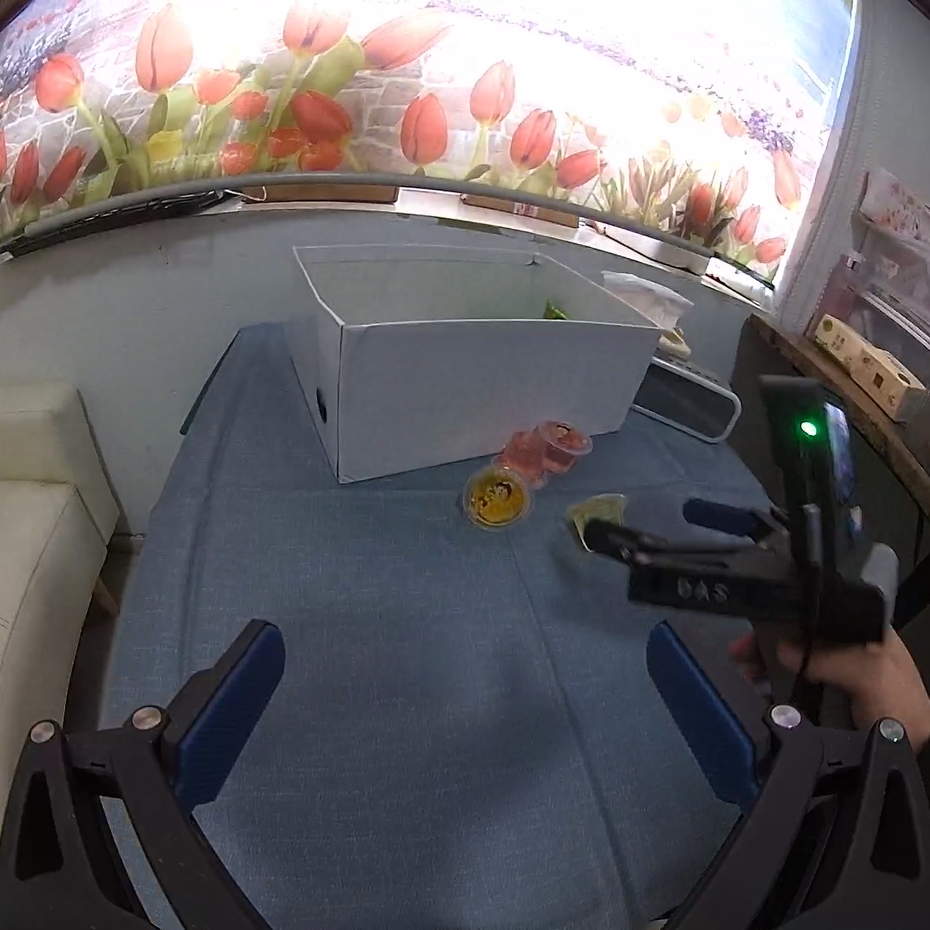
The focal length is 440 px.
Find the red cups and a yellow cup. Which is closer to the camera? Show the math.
Red cups: at (550, 450), depth ≈ 34.2 cm
Yellow cup: at (496, 501), depth ≈ 29.5 cm
Comparison: 29.5 < 34.2
Answer: yellow cup
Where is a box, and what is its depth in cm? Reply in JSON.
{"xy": [477, 386], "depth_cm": 30.0}
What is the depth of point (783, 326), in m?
0.691
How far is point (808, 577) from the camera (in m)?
0.141
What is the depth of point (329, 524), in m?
0.279
